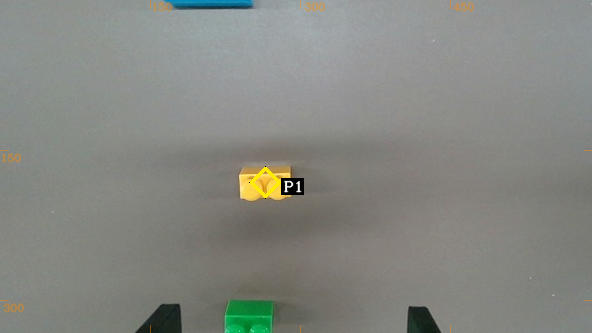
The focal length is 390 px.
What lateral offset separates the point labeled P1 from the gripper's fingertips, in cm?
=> 6 cm left
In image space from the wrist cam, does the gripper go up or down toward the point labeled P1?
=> up
